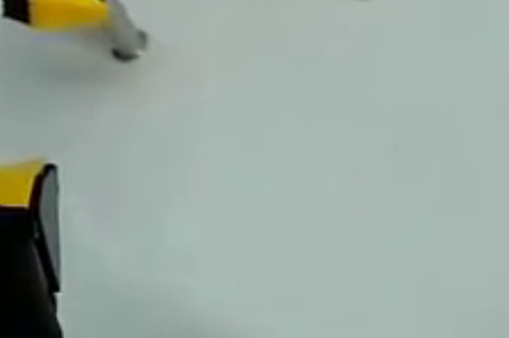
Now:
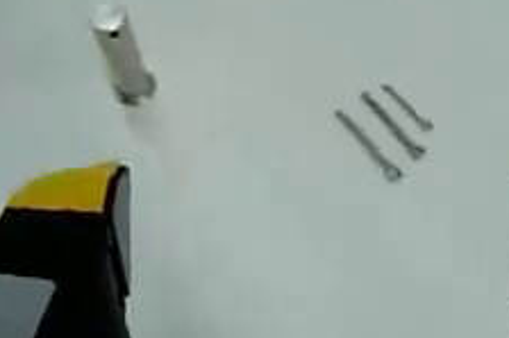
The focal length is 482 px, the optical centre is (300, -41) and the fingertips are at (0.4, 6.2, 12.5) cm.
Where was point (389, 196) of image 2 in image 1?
[366, 6]
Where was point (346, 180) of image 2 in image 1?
[327, 13]
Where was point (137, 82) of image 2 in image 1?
[132, 42]
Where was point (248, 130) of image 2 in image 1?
[234, 23]
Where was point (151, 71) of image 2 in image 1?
[141, 29]
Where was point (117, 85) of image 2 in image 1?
[114, 49]
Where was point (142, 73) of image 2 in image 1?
[135, 34]
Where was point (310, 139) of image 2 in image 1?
[281, 5]
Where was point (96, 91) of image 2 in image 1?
[96, 62]
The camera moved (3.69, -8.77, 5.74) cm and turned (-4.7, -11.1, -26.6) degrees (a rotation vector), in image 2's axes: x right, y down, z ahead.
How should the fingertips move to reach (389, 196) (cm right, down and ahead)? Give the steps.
In image 1: (366, 6)
Lens distortion: too large to triangulate
Estimated depth ≈ 22.5 cm
Right of the camera ≈ 4.6 cm
Down from the camera ≈ 12.3 cm
Offset = (right, down, depth) - fingertips = (4.6, 12.3, 22.5) - (0.4, 6.2, 12.5) = (4.2, 6.1, 10.0) cm
Would closing now pinch that exact spot? no
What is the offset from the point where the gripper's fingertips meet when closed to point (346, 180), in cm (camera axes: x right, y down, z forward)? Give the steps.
In image 1: (327, 13)
Lens distortion: too large to triangulate
Estimated depth ≈ 23.2 cm
Right of the camera ≈ 2.4 cm
Down from the camera ≈ 11.5 cm
Offset = (right, down, depth) - fingertips = (2.4, 11.5, 23.2) - (0.4, 6.2, 12.5) = (2.0, 5.3, 10.7) cm
Would closing now pinch that exact spot? no
